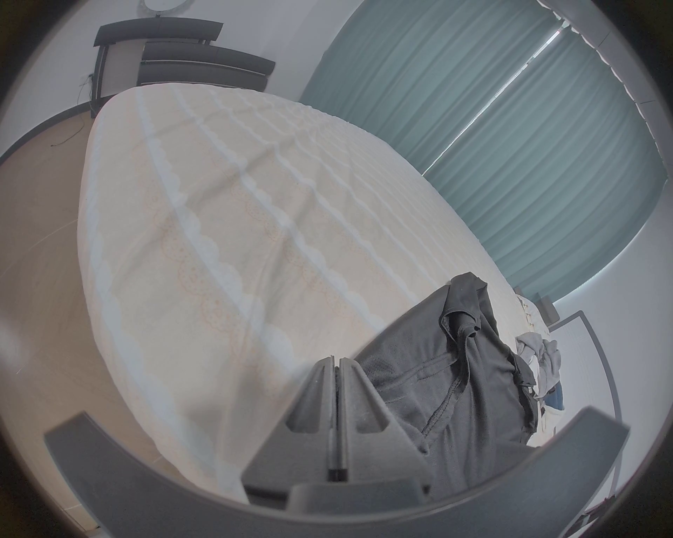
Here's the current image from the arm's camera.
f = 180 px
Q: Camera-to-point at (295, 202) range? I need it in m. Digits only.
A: 0.189
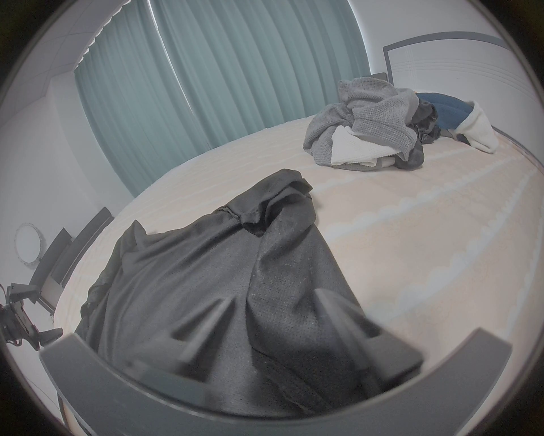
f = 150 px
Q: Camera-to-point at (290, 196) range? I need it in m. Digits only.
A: 0.106
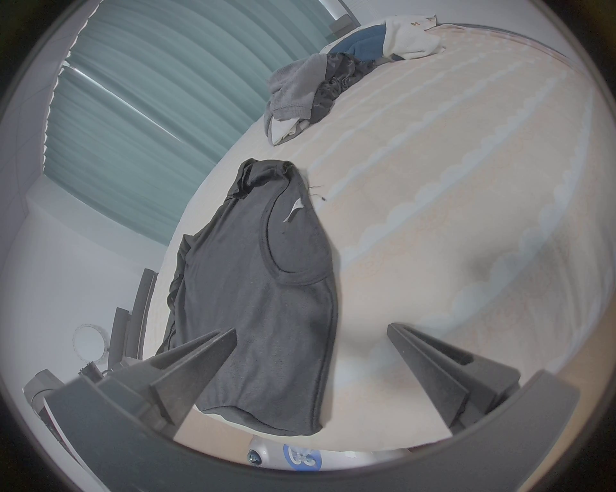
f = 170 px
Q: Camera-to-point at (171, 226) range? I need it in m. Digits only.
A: 1.875
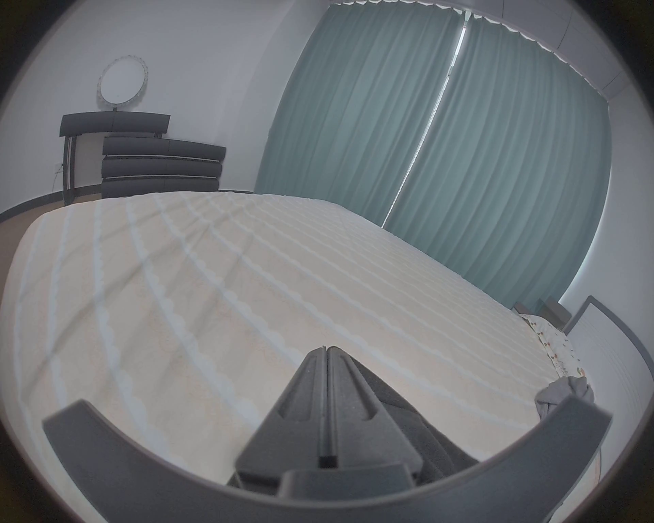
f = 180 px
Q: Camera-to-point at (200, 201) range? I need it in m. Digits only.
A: 0.411
